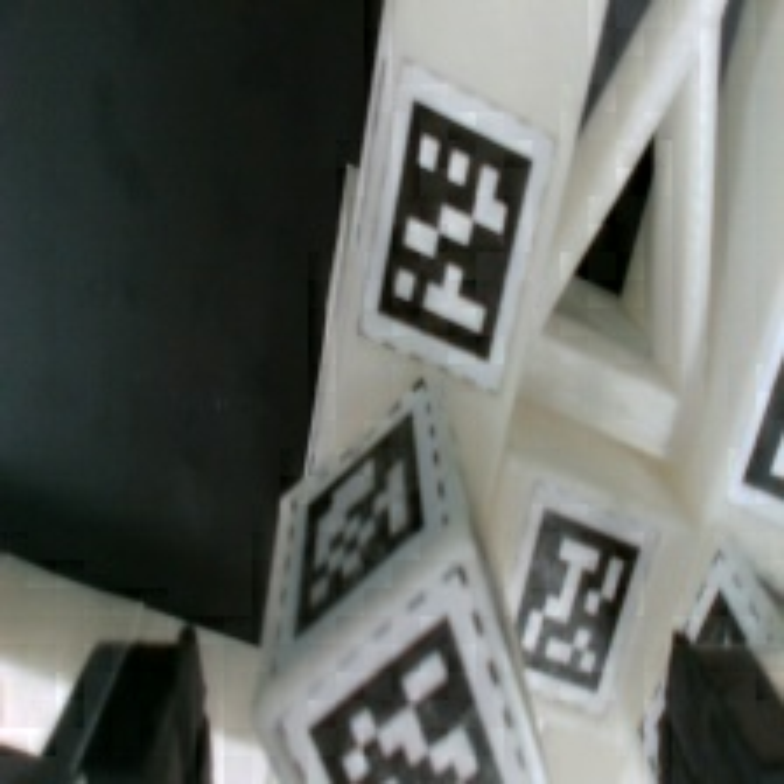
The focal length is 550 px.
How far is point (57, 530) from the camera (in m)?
0.205
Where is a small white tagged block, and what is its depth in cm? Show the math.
Position in the image: (446, 246)
Edge pixels: (365, 208), (529, 245)
Size in pixels = √((529 − 365)² + (245 − 208)²) = 168 px
Actual size ≈ 2.6 cm
Depth = focal length × actual size / size in pixels = 550 × 2.6 / 168 = 8.5 cm
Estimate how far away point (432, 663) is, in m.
0.069
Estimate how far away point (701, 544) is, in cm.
10.4
